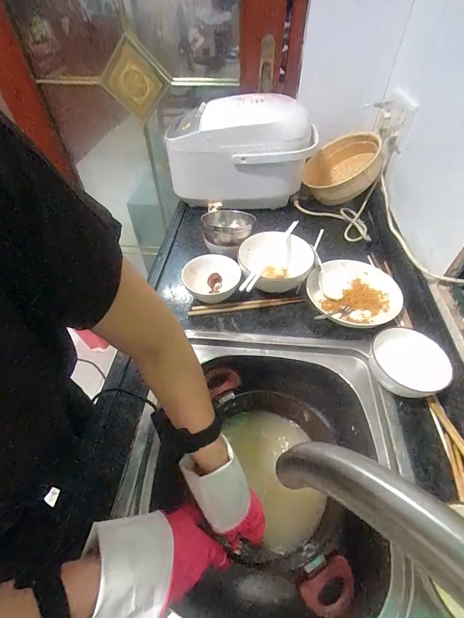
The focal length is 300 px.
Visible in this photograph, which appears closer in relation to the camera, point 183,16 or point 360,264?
point 360,264

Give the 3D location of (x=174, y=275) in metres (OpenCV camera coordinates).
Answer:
(-0.126, -0.073, 0.663)

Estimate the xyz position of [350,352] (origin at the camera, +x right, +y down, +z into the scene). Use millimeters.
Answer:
(207, 77, 527)

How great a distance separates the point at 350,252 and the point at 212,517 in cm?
59.3

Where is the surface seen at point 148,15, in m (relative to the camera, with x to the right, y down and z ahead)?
(-0.219, -0.775, 0.797)

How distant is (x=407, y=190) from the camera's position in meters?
0.848

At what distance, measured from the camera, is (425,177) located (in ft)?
2.648

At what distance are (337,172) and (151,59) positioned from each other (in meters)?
0.587

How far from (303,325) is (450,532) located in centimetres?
45.6

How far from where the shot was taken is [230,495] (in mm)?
386

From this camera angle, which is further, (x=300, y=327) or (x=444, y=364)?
(x=300, y=327)

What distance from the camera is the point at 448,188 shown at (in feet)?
2.716

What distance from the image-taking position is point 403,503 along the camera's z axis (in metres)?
0.119

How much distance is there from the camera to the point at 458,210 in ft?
2.827

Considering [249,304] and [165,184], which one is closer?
[249,304]

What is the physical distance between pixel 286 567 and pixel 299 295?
0.432 metres

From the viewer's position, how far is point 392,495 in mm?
123

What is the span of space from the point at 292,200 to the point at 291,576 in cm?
74.4

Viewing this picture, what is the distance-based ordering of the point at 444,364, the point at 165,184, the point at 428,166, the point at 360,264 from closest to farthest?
the point at 444,364 < the point at 360,264 < the point at 428,166 < the point at 165,184

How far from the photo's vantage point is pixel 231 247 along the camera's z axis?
617 mm

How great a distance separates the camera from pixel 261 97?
64.5 centimetres

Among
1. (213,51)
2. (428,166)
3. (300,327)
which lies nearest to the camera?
(300,327)

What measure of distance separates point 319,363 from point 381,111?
2.162 feet
